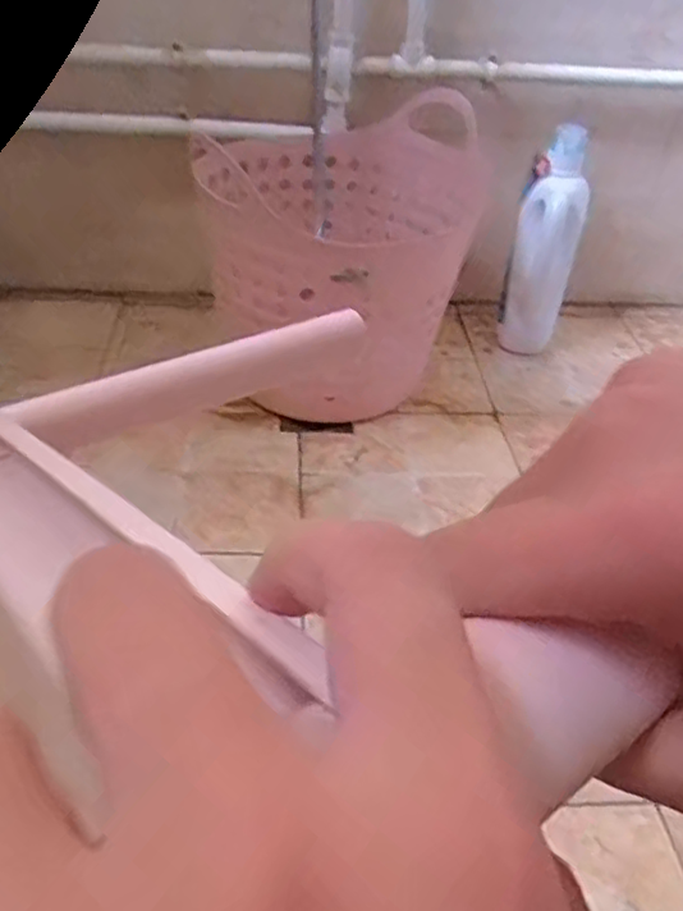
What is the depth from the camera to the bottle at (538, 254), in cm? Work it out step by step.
Edge pixels: (571, 124), (522, 355)
Physical size parallel to the image plane ≈ 38.2 cm
Size in pixels = √((571 - 522)² + (355 - 124)²) = 236 px
Focal length ≈ 730 px
Depth = focal length × physical size / size in pixels = 730 × 38.2 / 236 = 118.2 cm
